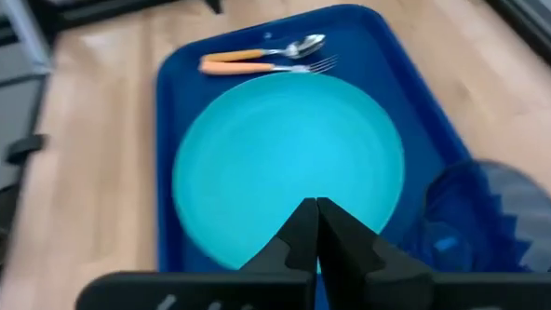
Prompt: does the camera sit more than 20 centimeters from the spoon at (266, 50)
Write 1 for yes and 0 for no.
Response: 1

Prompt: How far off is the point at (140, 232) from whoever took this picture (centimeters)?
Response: 35.7 centimeters.

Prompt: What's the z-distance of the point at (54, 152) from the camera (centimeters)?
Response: 44.4 centimeters.

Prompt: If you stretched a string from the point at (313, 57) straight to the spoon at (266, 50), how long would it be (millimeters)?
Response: 71 millimeters.

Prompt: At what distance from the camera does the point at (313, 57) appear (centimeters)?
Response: 45.2 centimeters.

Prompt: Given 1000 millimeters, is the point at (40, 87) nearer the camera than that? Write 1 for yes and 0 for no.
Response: 1

